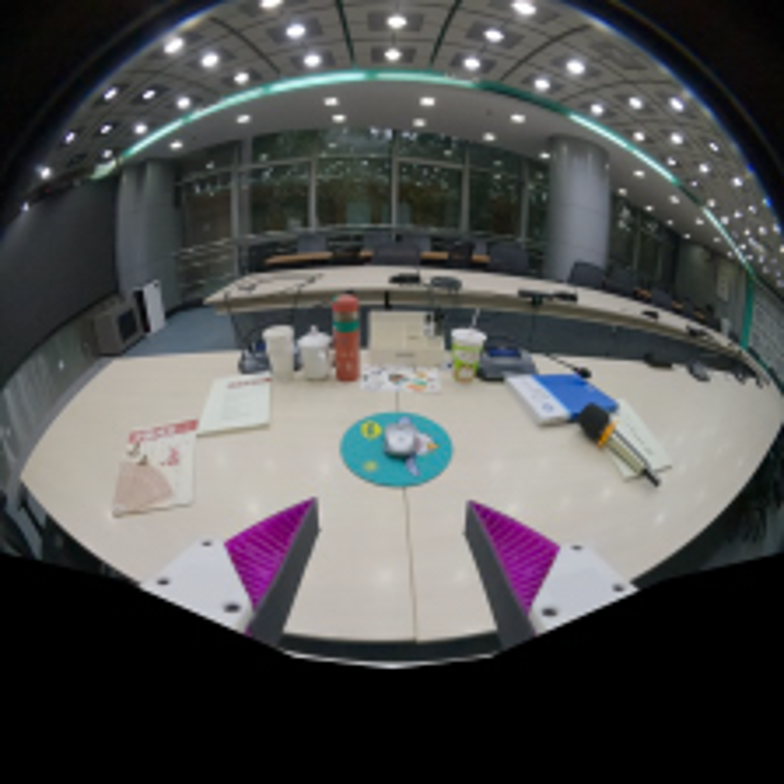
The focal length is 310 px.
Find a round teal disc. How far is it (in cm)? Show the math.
Position in the image: (362, 453)
Opposite edges: (341, 449), (449, 449)
Size in the image = 449 - 341 = 108 px
Physical size ≈ 21.3 cm
Depth = focal length * physical size / size in the image = 310 * 21.3 / 108 = 61.1 cm
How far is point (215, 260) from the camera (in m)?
4.340
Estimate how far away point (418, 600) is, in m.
0.332
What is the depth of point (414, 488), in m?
0.508
